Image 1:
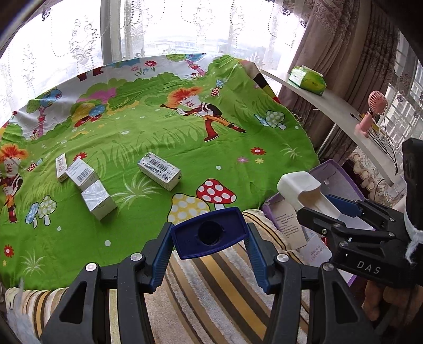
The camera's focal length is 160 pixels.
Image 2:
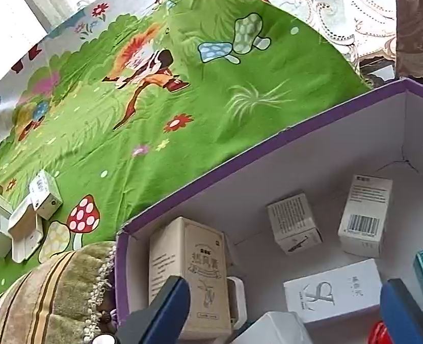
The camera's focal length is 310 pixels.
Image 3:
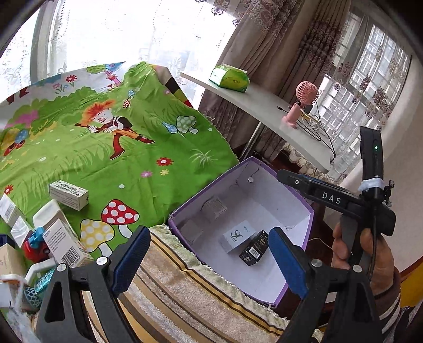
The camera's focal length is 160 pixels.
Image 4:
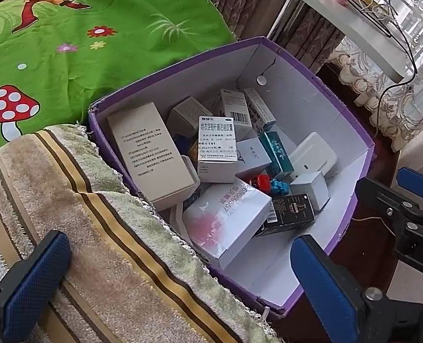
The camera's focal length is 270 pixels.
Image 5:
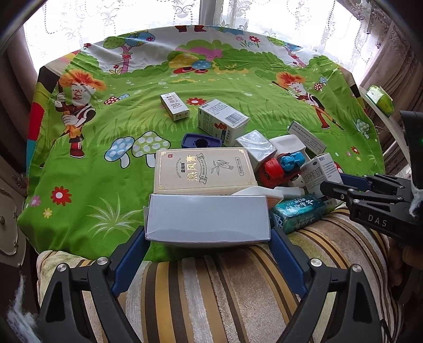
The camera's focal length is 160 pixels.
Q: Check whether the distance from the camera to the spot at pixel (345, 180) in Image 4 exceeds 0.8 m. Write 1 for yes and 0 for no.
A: 0
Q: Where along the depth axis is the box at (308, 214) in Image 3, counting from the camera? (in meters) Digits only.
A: 0.386
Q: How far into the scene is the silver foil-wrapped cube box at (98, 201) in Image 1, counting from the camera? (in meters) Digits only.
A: 0.193
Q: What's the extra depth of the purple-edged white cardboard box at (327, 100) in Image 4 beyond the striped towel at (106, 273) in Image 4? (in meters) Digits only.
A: 0.275
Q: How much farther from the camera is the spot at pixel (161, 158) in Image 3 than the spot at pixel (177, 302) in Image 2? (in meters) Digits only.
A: 0.230
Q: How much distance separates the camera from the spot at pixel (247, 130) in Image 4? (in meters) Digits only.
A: 0.368
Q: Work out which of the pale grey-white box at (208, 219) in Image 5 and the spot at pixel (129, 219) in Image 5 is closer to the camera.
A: pale grey-white box at (208, 219) in Image 5
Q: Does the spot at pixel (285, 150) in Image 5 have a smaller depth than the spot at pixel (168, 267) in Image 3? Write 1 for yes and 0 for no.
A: 0
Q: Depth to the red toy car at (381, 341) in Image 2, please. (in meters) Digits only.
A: 0.194
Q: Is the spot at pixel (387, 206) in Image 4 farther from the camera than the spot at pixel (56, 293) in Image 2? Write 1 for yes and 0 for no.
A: 0
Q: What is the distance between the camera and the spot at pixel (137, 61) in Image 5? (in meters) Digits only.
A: 0.337
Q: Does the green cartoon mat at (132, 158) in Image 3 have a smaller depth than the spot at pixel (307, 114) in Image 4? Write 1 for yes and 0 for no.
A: 1
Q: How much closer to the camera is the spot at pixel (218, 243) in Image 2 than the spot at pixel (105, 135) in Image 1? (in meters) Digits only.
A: 0.052
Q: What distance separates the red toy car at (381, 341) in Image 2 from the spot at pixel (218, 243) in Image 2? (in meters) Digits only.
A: 0.164
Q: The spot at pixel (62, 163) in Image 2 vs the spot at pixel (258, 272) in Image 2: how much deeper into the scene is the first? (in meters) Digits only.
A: 0.133
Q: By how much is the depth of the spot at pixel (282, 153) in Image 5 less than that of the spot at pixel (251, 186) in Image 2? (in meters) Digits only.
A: 0.073
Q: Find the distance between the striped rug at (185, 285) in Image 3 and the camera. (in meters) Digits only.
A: 0.138
